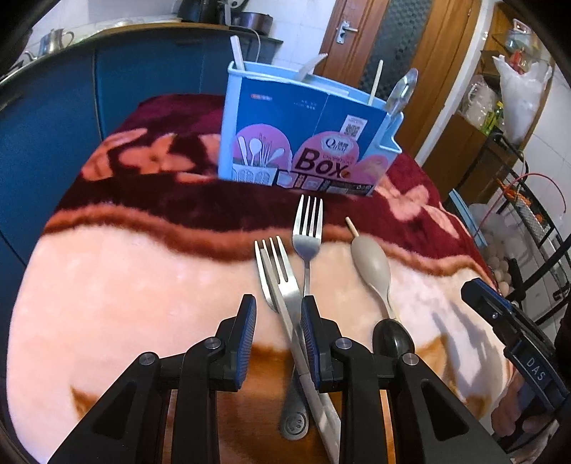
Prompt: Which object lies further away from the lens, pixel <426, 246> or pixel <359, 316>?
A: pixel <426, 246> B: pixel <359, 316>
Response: A

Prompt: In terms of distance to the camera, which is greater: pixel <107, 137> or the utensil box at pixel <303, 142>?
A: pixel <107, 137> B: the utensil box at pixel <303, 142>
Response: A

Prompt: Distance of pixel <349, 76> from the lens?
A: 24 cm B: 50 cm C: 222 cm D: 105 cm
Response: D

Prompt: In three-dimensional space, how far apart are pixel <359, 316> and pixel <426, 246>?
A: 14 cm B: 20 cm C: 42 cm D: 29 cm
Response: A

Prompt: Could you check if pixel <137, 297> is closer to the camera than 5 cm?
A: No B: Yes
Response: A

